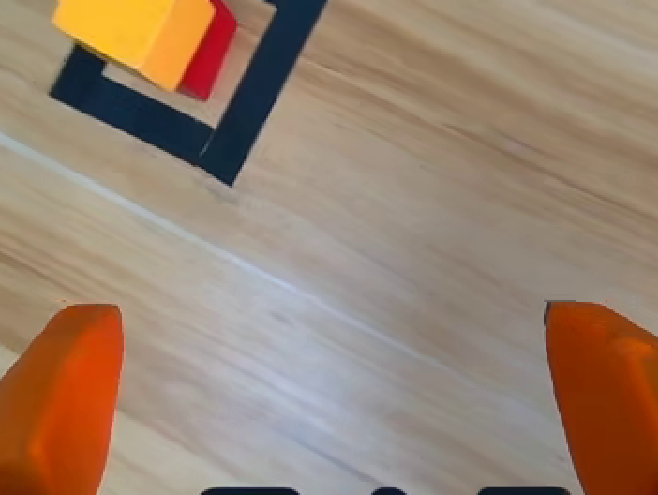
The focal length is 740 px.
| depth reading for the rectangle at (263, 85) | 34.3 centimetres. |
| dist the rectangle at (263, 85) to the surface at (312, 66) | 2.4 centimetres. |
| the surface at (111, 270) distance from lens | 34.7 centimetres. |
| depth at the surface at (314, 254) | 33.8 centimetres. |
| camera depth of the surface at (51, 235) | 35.1 centimetres. |
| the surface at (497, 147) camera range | 33.1 centimetres. |
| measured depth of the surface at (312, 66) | 34.1 centimetres. |
